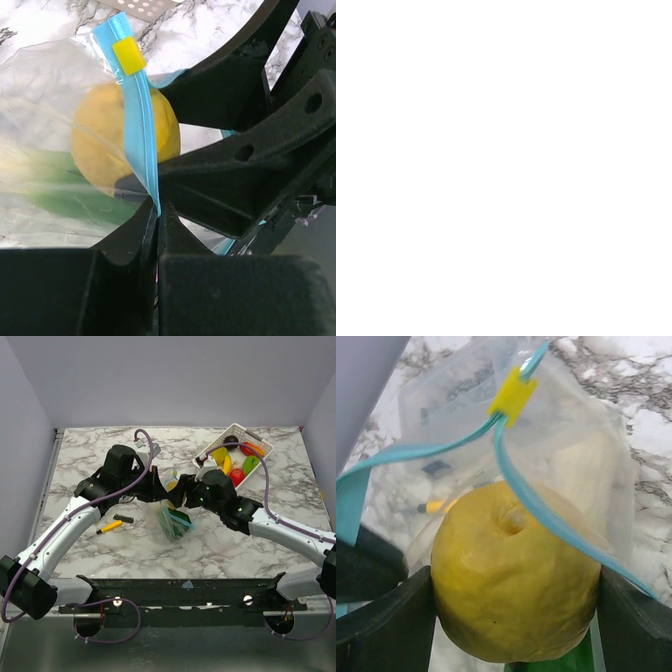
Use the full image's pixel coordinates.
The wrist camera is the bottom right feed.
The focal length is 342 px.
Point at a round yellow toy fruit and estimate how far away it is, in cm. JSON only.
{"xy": [512, 573], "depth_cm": 10.9}
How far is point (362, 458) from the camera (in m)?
0.549
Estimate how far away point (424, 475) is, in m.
0.429
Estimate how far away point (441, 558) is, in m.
0.119
